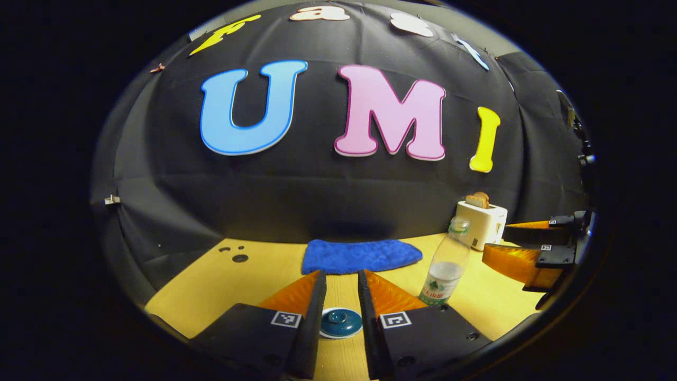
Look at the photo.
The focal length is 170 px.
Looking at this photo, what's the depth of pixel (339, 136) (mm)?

406

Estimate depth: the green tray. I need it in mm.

Not in the image.

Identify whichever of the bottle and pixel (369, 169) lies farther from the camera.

pixel (369, 169)

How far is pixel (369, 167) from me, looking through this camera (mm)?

444

